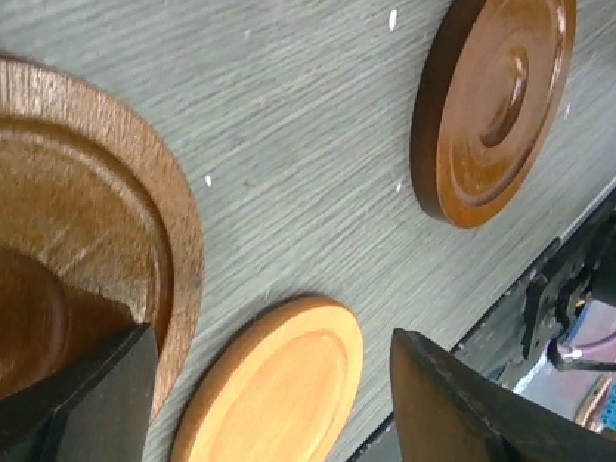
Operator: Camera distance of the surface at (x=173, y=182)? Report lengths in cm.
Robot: 13.8 centimetres
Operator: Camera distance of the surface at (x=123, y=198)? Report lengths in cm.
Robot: 13.0 centimetres
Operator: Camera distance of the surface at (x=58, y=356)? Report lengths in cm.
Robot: 13.4 centimetres
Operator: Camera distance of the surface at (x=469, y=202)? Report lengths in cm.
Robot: 26.5 centimetres
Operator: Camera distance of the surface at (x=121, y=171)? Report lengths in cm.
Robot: 12.7 centimetres
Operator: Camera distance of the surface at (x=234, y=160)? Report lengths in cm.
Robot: 16.5 centimetres
